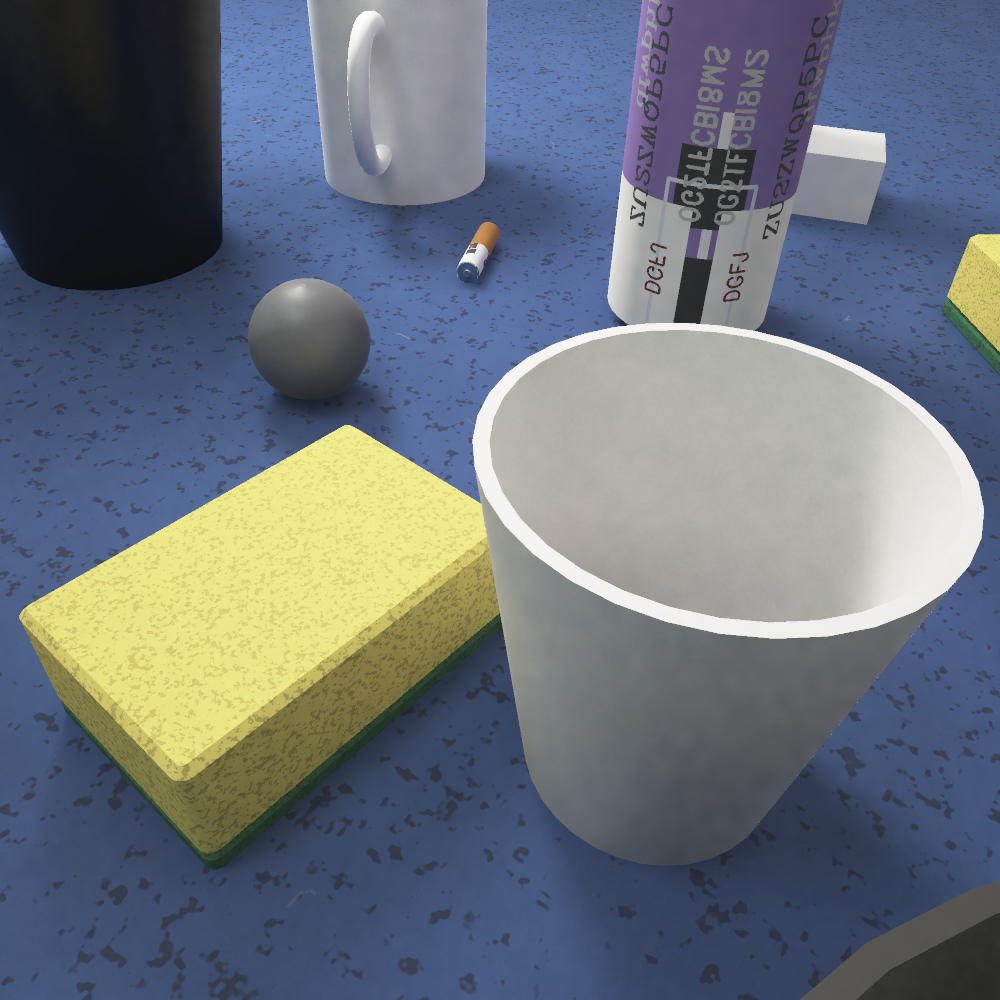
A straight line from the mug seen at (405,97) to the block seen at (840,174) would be 22.1 cm long.
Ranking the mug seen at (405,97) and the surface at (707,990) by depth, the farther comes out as the mug seen at (405,97).
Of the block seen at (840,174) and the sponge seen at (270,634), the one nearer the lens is the sponge.
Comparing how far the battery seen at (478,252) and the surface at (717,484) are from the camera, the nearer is the surface at (717,484).
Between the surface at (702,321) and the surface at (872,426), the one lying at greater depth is the surface at (702,321).
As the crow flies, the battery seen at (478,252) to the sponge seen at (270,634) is 25.3 cm.
